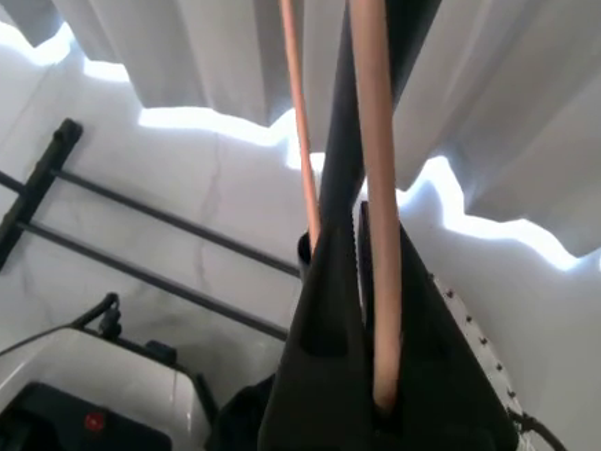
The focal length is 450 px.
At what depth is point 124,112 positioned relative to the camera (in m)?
1.116

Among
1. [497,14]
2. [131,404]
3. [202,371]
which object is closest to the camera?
[497,14]

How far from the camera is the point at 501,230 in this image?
1.048 meters

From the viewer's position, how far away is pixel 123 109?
1.118 meters

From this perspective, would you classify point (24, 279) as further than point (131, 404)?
Yes

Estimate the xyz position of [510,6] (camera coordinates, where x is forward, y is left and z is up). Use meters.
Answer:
(0.523, -0.254, 0.265)

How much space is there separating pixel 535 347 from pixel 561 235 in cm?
26.7

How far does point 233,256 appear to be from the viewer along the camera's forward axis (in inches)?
40.87

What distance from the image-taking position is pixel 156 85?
103.6 cm

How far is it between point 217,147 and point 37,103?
0.467 meters

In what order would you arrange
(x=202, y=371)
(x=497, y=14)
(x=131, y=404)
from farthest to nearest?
1. (x=202, y=371)
2. (x=131, y=404)
3. (x=497, y=14)

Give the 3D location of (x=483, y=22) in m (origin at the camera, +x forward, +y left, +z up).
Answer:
(0.553, -0.233, 0.259)

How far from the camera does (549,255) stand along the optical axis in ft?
3.415

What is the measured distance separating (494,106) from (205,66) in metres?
0.579

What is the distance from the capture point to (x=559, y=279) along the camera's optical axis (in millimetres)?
1029

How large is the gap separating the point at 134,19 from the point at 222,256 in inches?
20.48

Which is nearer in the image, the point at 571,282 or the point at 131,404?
the point at 131,404

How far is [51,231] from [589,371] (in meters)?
1.297

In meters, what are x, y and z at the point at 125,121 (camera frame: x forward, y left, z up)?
(1.112, 0.429, 0.256)

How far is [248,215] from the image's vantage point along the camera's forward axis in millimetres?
1060

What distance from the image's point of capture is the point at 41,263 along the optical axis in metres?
1.038

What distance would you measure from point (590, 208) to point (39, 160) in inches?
48.60

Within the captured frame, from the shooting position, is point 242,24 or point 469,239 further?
point 469,239
